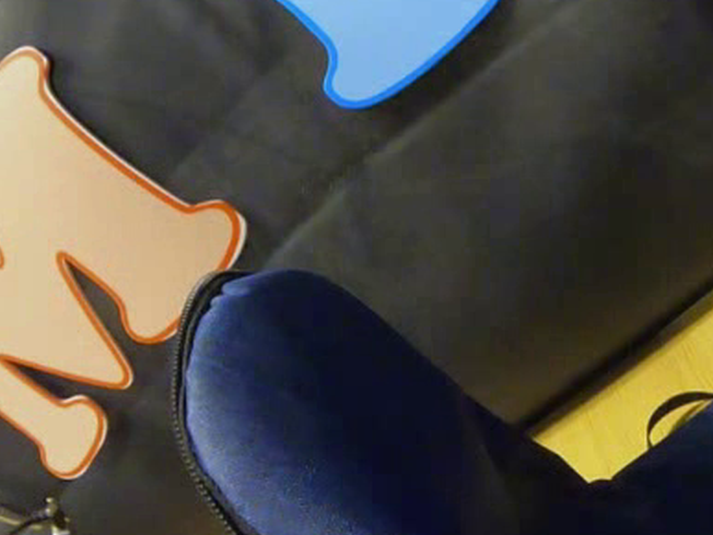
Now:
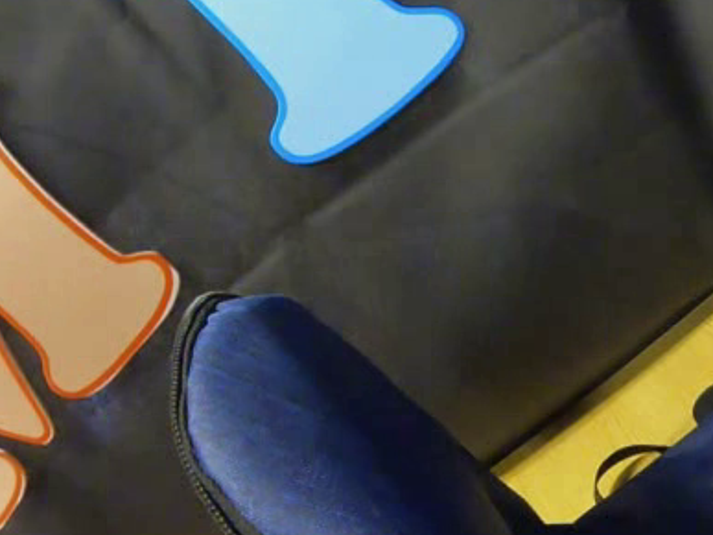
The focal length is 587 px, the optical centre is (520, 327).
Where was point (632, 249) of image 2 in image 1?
[700, 185]
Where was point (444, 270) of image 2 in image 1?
[506, 207]
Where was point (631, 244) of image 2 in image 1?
[698, 179]
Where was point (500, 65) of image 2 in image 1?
[548, 3]
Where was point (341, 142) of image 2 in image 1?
[394, 86]
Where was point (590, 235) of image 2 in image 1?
[654, 170]
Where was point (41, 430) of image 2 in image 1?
[121, 376]
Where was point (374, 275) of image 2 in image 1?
[436, 214]
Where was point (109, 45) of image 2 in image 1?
[160, 13]
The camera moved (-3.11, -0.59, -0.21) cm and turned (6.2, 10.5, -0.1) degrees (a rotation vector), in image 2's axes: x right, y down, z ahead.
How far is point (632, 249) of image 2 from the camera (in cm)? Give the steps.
Match in image 1: (700, 185)
Lens distortion: too large to triangulate
Depth by eye ≈ 45.0 cm
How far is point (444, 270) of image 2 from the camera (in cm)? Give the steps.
Match in image 1: (506, 207)
Lens distortion: too large to triangulate
Depth by eye ≈ 40.4 cm
